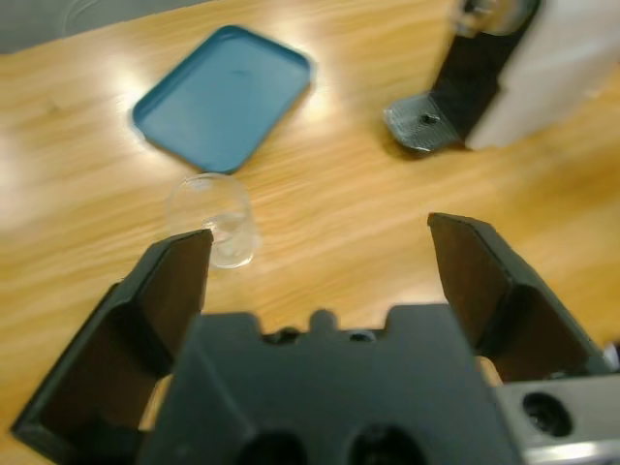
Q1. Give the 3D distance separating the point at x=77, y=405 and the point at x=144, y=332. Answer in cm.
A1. About 2.2 cm.

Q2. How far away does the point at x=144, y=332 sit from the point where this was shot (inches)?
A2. I'd say 3.1 in.

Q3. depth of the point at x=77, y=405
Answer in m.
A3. Maybe 0.058 m.

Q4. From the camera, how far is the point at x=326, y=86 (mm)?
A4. The camera is 419 mm from the point at x=326, y=86.

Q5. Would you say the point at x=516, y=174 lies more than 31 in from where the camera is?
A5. No

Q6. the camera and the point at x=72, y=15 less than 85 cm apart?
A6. No

